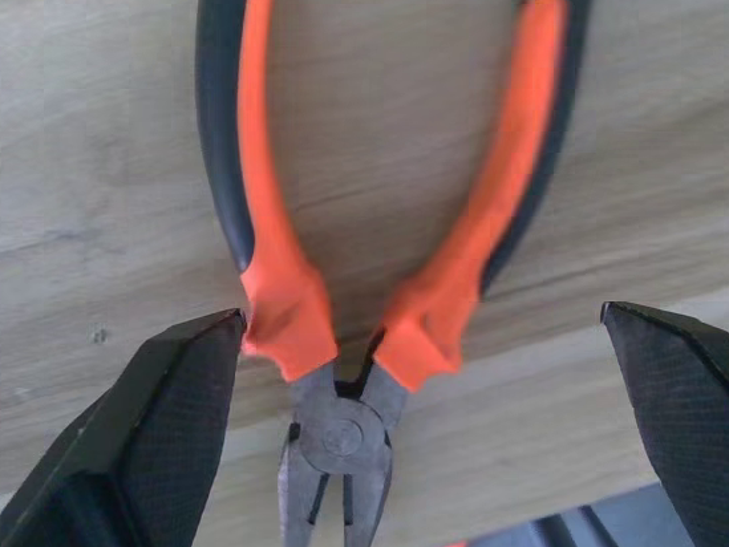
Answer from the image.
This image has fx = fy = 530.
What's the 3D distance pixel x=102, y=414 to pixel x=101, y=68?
around 66 mm
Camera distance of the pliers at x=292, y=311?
around 99 mm
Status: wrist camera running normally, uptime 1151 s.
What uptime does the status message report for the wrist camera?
The reported uptime is 1151 s.
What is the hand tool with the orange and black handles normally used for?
It is normally used for gripping, bending or cutting things such as wire.
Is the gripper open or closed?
The gripper is open.
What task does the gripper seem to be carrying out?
Picking up or placing pliers
